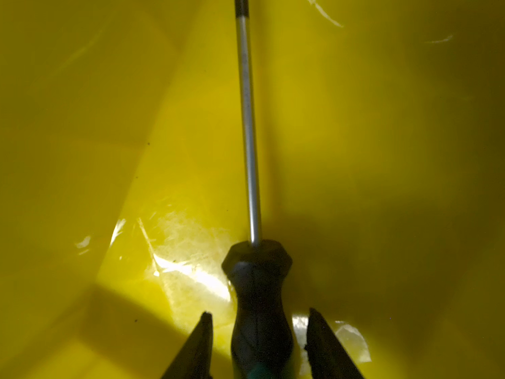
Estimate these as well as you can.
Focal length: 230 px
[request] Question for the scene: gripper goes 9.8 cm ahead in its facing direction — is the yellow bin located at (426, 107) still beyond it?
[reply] no
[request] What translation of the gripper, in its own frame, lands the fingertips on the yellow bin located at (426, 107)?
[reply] right: 2.8 in, then up: 3.0 in, then forward: 1.6 in
